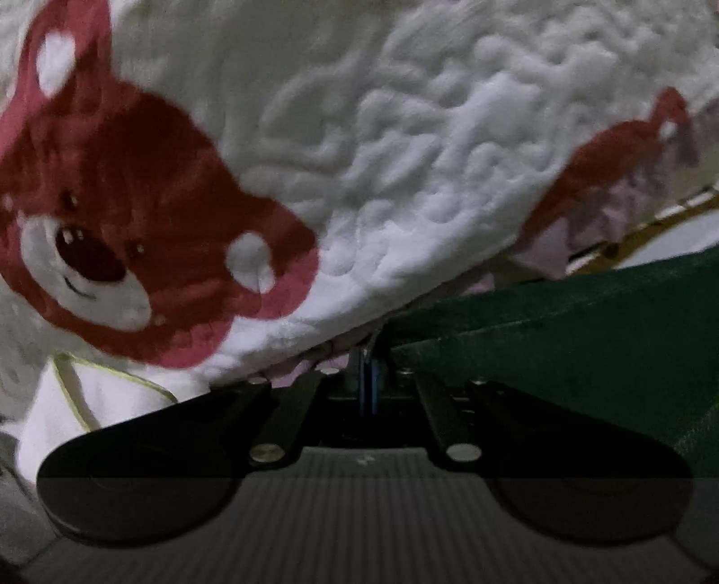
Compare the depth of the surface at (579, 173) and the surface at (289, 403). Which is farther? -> the surface at (579, 173)
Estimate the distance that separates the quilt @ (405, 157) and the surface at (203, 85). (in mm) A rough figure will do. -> about 95 mm
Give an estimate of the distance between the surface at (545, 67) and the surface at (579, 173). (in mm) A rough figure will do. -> about 51 mm
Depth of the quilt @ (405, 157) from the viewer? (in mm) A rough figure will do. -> about 135 mm
